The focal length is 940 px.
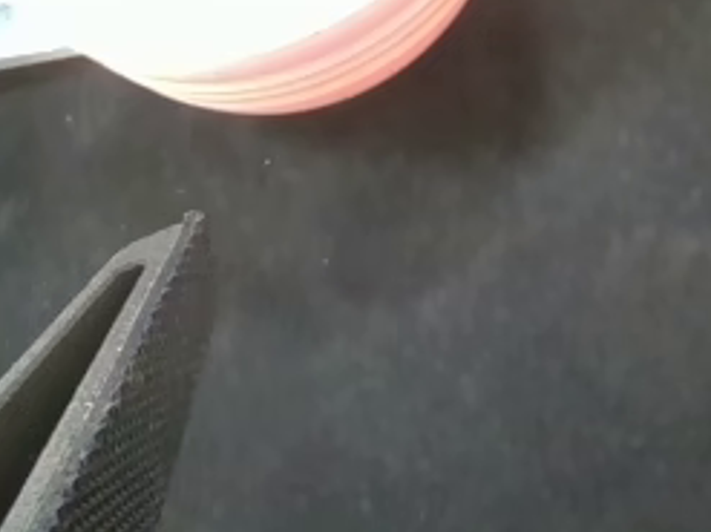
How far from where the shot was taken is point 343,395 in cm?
26.9

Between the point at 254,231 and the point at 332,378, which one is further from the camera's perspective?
the point at 254,231

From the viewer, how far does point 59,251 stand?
32.0 centimetres

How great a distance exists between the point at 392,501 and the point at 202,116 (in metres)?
0.146

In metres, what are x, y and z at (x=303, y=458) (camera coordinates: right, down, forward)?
(-0.014, 0.054, 0.266)

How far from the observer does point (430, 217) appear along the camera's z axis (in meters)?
0.282

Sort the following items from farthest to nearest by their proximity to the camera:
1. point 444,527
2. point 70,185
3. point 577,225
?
point 70,185 > point 577,225 > point 444,527

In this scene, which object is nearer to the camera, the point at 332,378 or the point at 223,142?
the point at 332,378

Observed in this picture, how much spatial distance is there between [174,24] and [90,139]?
82mm

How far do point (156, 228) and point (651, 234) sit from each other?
15.5 cm

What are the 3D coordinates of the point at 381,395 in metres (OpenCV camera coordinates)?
(0.008, 0.037, 0.265)

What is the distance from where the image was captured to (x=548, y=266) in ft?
0.866

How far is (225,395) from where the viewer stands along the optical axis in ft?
0.922

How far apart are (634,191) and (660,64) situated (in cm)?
4.3

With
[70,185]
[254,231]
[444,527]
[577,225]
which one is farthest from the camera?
[70,185]

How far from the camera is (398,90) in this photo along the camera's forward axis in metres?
0.302

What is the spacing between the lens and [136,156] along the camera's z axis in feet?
1.066

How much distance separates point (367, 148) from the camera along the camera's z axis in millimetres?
298

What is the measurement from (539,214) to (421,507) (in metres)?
0.091

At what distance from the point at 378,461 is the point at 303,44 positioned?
112mm

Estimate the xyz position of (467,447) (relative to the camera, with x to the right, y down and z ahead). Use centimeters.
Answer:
(3.1, 4.9, 25.2)

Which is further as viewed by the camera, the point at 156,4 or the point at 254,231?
the point at 254,231

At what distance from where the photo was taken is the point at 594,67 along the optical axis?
0.928 ft
